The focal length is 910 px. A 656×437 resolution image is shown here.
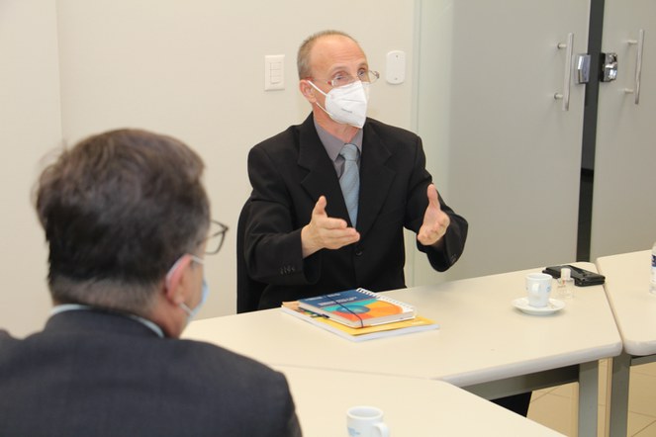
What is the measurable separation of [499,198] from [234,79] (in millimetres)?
1503

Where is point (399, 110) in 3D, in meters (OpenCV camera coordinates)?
(0.32, -0.49, 4.09)

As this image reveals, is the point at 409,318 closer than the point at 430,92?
Yes

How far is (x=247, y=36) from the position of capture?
359 centimetres

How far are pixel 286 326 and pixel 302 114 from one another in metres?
1.72

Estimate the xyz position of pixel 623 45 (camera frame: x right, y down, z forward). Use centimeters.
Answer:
(145, -85, 445)

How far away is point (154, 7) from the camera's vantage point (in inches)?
133

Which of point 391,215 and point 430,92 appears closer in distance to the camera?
point 391,215

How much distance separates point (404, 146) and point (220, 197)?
1.10 m

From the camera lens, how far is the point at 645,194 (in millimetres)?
4750

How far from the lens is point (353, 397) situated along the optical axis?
175 centimetres

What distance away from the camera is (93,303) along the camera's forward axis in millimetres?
1132

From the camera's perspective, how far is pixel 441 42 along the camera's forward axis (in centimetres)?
416

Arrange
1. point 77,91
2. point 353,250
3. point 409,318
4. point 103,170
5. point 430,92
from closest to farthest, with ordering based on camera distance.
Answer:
1. point 103,170
2. point 409,318
3. point 353,250
4. point 77,91
5. point 430,92

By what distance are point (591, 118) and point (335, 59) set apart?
6.81 feet

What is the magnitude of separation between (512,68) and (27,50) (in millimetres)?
2206

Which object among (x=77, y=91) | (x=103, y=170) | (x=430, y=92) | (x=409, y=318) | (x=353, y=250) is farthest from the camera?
(x=430, y=92)

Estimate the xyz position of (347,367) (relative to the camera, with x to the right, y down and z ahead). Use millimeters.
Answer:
(42, 315, 1919)

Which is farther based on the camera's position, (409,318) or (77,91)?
(77,91)

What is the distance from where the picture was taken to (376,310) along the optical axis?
7.24 ft

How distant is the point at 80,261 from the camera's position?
3.67 feet

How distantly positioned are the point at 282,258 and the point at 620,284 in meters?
0.97

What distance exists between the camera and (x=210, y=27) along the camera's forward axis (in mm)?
3502
